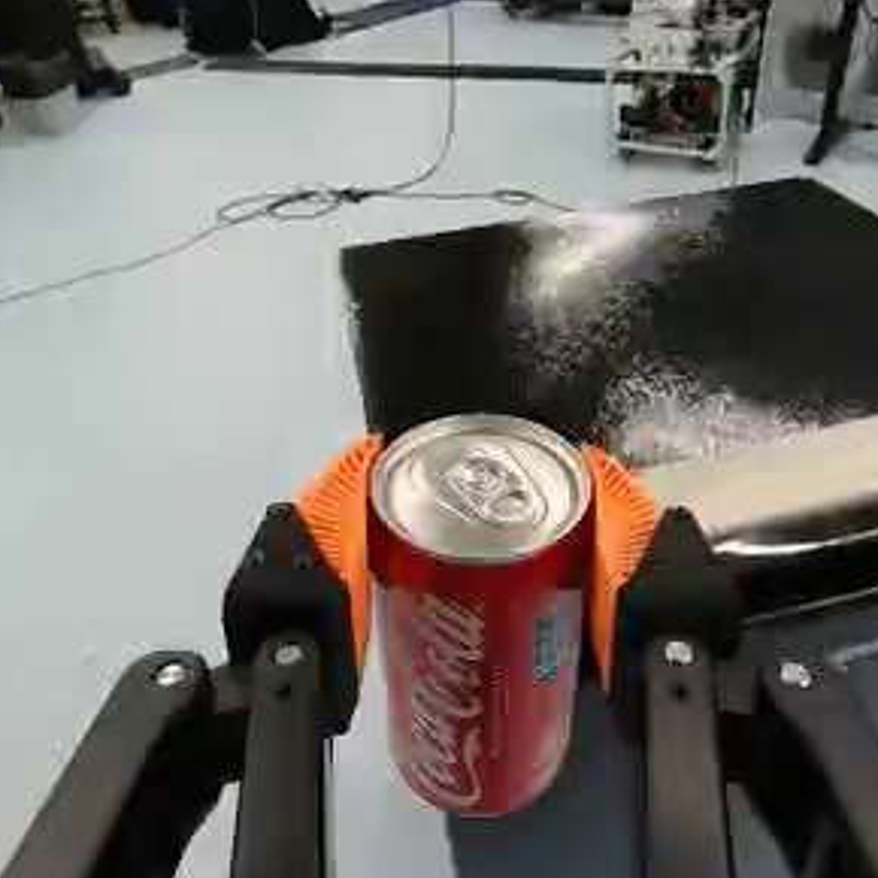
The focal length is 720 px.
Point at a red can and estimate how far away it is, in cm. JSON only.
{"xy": [482, 495], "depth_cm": 17.1}
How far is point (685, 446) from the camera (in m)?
0.410
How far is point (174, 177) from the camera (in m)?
3.144
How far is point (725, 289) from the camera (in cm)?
55.6
